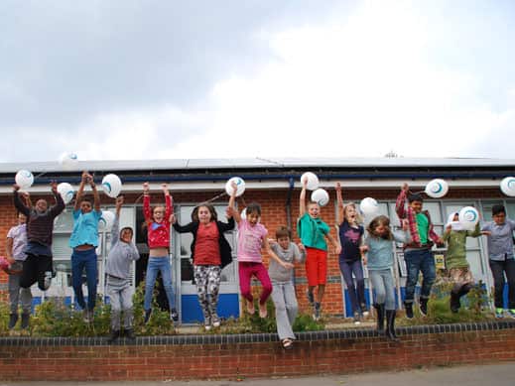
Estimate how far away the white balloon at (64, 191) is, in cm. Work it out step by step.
Edge pixels: (59, 183), (70, 201)
Physical size ~ 30.6 cm
Apparent size = sqrt((70 - 59)**2 + (201 - 183)**2) = 21 px
Focal length ~ 440 px
Distance from the camera = focal length * physical size / apparent size = 440 * 30.6 / 21 = 641.1 cm
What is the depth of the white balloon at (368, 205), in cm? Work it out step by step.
Edge pixels: (359, 206), (378, 206)
Physical size ~ 27.7 cm
Apparent size = 378 - 359 = 19 px
Distance from the camera = focal length * physical size / apparent size = 440 * 27.7 / 19 = 641.5 cm
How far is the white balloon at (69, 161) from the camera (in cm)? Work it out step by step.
Edge pixels: (59, 160), (78, 160)
Physical size ~ 27.1 cm
Apparent size = 78 - 59 = 19 px
Distance from the camera = focal length * physical size / apparent size = 440 * 27.1 / 19 = 627.6 cm
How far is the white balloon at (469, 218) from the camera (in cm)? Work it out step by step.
Edge pixels: (469, 206), (469, 230)
Physical size ~ 33.5 cm
Apparent size = 230 - 206 = 24 px
Distance from the camera = focal length * physical size / apparent size = 440 * 33.5 / 24 = 614.2 cm
